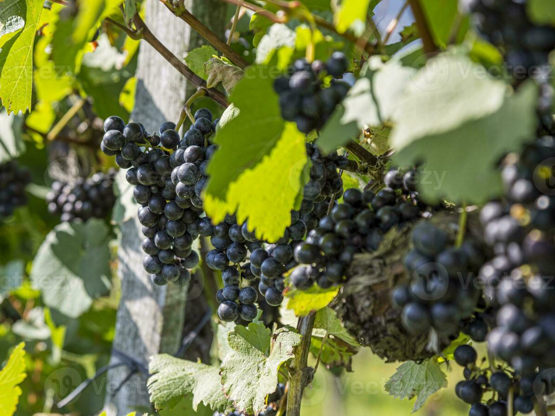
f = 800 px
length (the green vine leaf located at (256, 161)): 0.104 m
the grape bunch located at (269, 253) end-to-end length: 0.143 m
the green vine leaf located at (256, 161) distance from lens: 0.498 m
